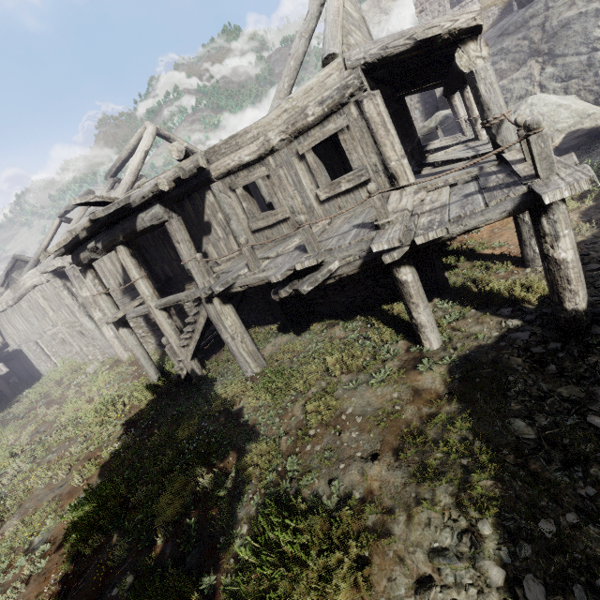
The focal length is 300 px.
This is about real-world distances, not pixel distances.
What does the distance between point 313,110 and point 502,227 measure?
6.33 metres

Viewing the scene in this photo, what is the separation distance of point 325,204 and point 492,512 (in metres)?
6.73

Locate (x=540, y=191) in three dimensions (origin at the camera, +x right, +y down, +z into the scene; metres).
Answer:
(3.03, -1.37, 3.79)

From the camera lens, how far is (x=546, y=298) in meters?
5.62

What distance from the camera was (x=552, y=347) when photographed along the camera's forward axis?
15.5 feet

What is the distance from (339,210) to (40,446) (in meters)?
13.7

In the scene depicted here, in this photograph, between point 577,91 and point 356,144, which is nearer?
point 356,144

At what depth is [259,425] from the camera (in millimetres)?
6512

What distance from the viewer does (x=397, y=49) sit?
582cm

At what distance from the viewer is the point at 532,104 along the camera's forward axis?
37.9 feet

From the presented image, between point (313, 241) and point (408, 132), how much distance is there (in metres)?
7.12

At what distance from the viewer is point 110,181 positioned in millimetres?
16125

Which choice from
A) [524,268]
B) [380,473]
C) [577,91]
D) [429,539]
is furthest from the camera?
[577,91]

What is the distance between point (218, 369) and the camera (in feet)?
32.2

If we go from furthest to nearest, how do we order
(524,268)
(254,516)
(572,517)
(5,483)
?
(5,483) → (524,268) → (254,516) → (572,517)

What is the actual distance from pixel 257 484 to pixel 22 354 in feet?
83.2

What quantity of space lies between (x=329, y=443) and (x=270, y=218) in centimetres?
601

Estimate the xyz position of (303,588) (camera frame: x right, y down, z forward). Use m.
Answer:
(0.04, 3.31, 3.45)

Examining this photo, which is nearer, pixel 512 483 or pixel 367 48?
pixel 512 483

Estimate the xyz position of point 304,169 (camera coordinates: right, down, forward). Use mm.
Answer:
(107, -3316, 7605)

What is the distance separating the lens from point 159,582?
4.54m

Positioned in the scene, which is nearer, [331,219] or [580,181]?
[580,181]

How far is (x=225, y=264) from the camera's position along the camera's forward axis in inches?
392
